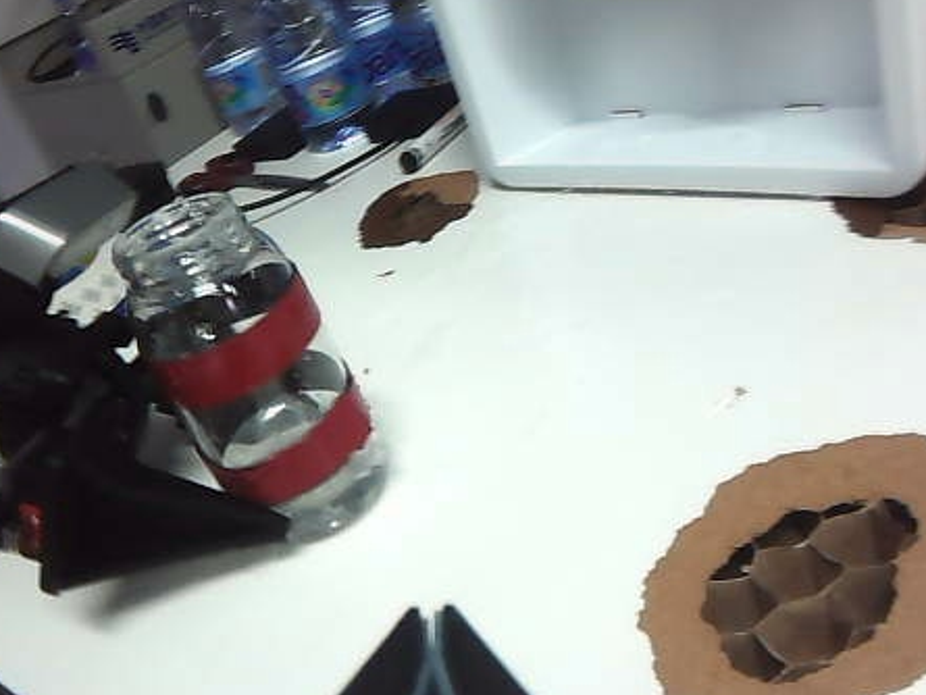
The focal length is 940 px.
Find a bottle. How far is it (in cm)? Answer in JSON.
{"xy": [227, 327], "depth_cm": 31.4}
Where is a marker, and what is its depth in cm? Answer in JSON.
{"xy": [446, 130], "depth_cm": 67.3}
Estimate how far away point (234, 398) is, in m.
0.326
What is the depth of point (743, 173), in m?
0.451
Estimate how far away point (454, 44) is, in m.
0.522
